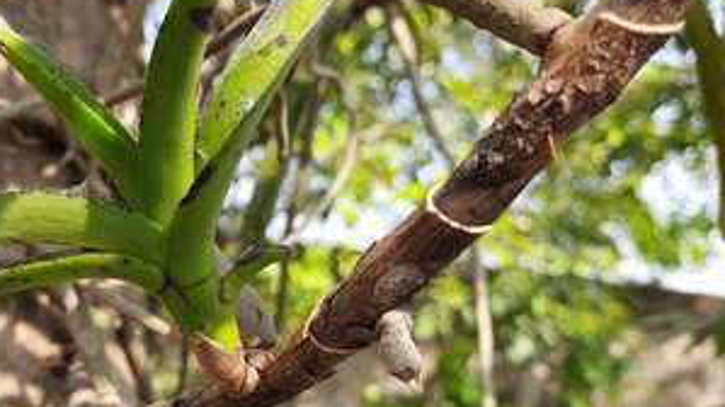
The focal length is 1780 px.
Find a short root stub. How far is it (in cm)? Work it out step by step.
Pixel: (398, 347)
Edges: (389, 311), (408, 383)
Span in the image = √((408 - 389)² + (383 - 311)²) = 74 px
True span ≈ 1.8 cm
Depth = focal length × true span / span in the image = 1780 × 1.8 / 74 = 43.3 cm
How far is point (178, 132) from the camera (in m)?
0.439
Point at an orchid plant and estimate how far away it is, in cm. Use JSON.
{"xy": [136, 165], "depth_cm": 44.9}
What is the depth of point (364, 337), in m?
0.433
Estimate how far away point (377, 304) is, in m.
0.425
